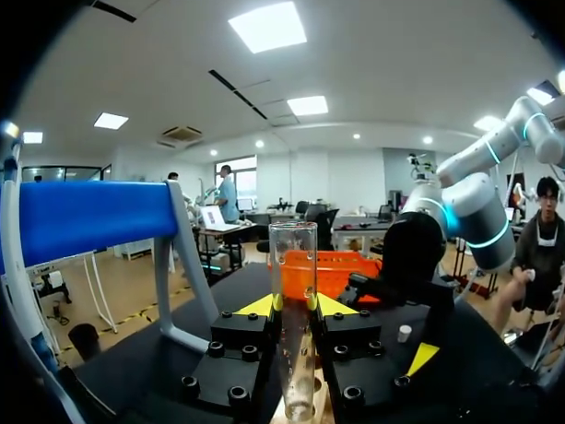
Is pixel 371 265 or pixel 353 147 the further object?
pixel 353 147

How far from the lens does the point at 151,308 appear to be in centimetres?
152.1

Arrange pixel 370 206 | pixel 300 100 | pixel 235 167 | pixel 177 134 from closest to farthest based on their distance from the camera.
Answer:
pixel 300 100
pixel 177 134
pixel 370 206
pixel 235 167

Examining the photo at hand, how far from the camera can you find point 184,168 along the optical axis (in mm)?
5125

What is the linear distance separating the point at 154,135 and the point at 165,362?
4502 millimetres

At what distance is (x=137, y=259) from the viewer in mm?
3159

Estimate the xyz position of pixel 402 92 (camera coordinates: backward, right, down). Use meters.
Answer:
(-2.126, 1.746, -1.838)

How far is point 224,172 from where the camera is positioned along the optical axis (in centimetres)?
297.5

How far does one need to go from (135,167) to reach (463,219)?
5.169m

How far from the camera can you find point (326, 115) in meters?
3.327

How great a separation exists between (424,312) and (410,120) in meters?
4.048

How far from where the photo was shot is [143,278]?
7.414 feet

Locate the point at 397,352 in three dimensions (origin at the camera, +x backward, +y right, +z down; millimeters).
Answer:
(-210, 180, 222)

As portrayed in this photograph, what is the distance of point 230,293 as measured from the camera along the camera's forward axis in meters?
0.478

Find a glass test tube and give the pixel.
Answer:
(294, 305)

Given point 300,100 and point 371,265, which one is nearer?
point 371,265

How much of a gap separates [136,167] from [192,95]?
2574 millimetres

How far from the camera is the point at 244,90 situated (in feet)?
7.872
